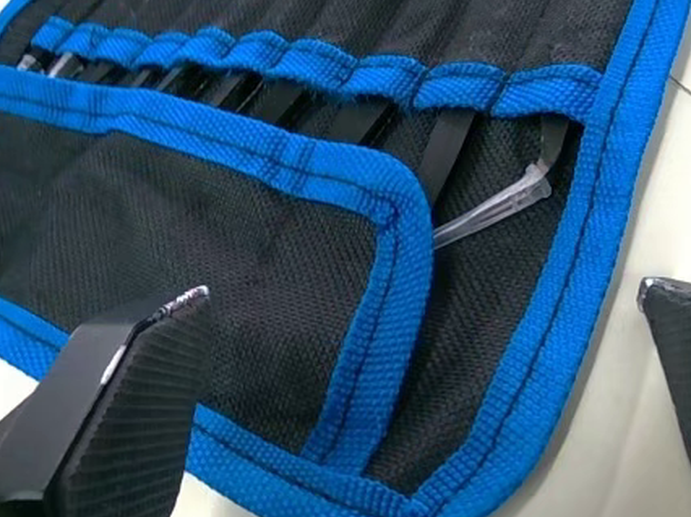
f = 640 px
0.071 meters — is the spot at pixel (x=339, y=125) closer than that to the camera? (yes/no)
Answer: No.
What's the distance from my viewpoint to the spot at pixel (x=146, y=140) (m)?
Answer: About 0.147 meters from the camera.
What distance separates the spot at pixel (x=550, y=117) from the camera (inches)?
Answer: I'd estimate 4.2 inches.
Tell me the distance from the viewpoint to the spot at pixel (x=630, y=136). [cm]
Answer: Looks like 10.3 centimeters.
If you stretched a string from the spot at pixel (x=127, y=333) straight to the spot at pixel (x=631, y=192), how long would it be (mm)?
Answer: Around 79 millimeters.
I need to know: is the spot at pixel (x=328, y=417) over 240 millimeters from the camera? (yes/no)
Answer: No.
